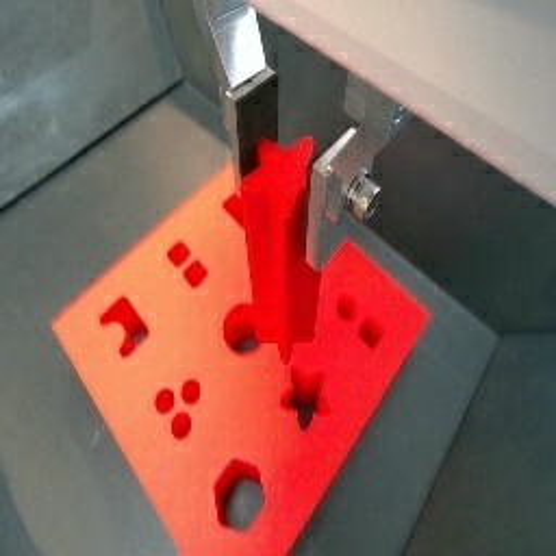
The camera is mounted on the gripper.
Operator: Report the depth value at the peg at [279, 250].
Robot: It's 139 millimeters away.
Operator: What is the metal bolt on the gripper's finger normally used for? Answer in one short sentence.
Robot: A bolt is normally used to fasten parts together.
Operator: From where this photo was taken, how far away is the point at [161, 57]?
Robot: About 496 millimeters.
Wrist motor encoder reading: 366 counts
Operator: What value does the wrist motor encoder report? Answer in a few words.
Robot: 366 counts
Operator: How far does the point at [90, 135] lie from the point of view of this shot?
Robot: 451 millimeters or so.
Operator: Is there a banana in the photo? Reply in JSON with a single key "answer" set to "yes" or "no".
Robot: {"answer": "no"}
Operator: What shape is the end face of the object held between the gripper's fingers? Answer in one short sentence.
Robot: Its end face is shaped like a star.
